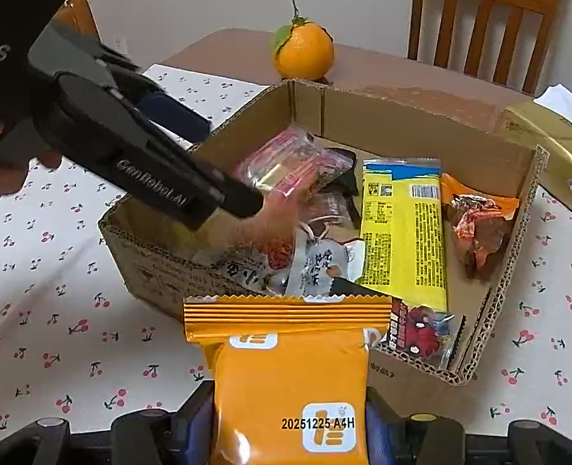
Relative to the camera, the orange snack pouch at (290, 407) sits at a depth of 5 in.
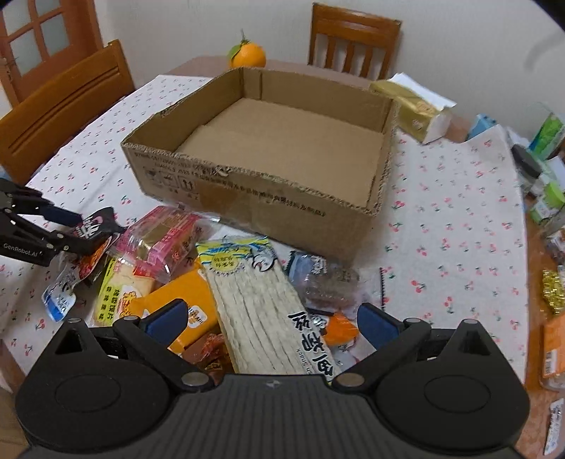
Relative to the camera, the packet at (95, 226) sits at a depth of 9 in.
